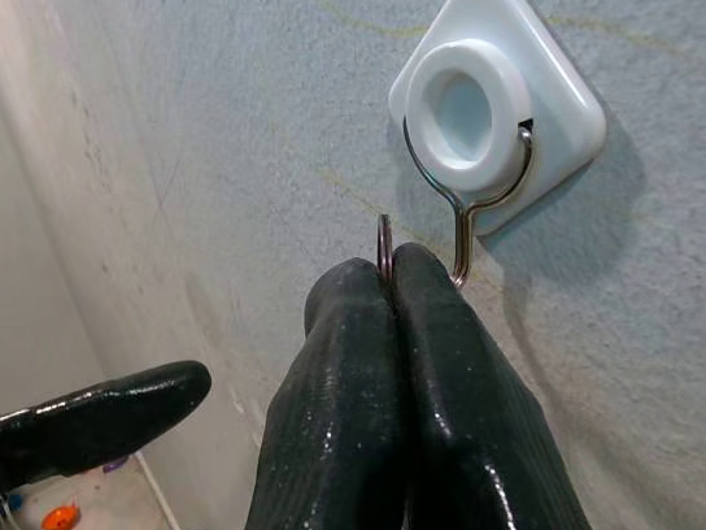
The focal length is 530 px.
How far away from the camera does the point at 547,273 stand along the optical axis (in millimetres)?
113

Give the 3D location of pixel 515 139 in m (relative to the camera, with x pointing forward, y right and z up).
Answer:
(0.097, 0.030, 0.023)

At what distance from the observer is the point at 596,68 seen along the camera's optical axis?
89 millimetres

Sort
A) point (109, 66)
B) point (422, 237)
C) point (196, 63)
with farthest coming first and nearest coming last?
point (109, 66) → point (196, 63) → point (422, 237)

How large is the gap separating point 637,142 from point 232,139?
16.9 centimetres

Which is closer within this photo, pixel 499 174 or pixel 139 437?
pixel 499 174

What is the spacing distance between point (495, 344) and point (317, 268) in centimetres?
12.4

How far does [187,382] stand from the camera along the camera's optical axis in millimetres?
201

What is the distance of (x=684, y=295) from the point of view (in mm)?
90

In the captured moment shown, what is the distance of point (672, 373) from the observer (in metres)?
0.098

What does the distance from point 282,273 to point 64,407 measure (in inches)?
3.82

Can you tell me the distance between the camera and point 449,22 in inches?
4.16

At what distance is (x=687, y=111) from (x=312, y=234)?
0.429ft

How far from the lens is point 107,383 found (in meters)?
0.206

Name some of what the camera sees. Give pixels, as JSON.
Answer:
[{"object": "key ring", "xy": [383, 247]}]

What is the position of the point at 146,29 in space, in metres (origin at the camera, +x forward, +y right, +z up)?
(0.261, -0.104, 0.119)

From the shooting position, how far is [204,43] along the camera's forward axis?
0.211 meters

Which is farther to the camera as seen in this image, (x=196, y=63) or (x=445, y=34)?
(x=196, y=63)
